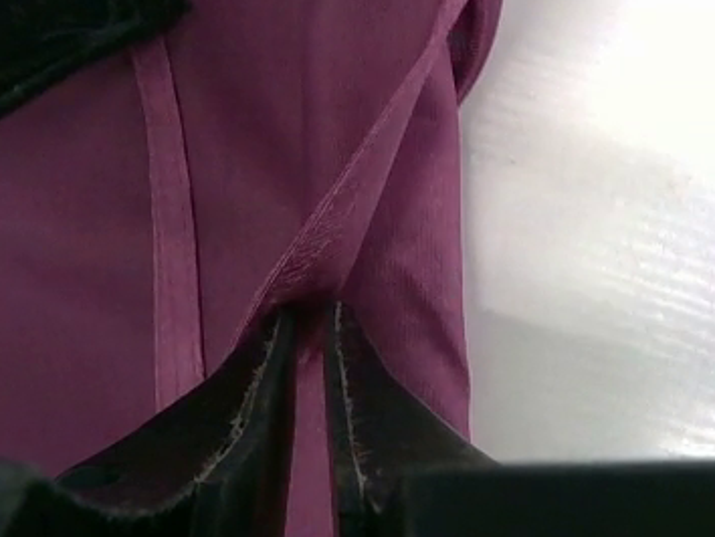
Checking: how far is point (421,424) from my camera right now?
9 cm
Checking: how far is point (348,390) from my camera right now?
10 cm
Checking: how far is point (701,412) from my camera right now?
17 cm
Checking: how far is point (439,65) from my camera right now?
15 cm
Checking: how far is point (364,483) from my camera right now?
7 cm
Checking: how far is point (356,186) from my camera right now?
14 cm
